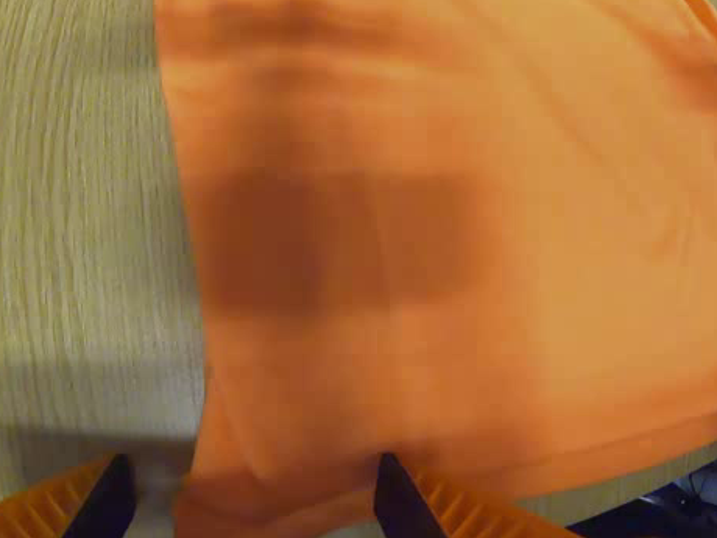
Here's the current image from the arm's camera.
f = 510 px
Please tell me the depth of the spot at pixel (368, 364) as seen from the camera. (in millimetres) Approximately 146 millimetres.
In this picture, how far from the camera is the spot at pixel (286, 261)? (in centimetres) It's about 14.5 centimetres away.
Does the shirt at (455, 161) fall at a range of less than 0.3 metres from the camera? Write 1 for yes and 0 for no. 1
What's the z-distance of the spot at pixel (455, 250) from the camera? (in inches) 6.2 inches from the camera.
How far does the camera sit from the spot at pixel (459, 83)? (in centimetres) I'd say 17.0 centimetres.
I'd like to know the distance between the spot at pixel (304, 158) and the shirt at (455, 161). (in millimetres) roughly 52 millimetres
